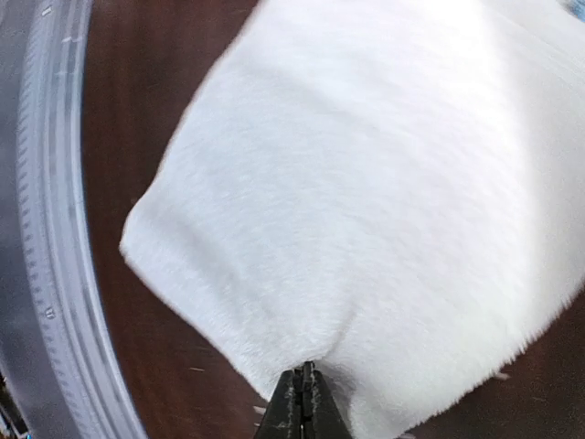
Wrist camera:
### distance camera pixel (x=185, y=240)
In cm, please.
The depth is 12.7 cm.

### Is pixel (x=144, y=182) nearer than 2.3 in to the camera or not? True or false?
False

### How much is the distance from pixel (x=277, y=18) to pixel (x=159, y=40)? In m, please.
Somewhere around 0.071 m.

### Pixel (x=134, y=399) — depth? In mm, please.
Maybe 160 mm.

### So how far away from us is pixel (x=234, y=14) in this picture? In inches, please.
Its depth is about 4.4 in.

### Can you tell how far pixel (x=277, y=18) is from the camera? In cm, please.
It's about 10.4 cm away.

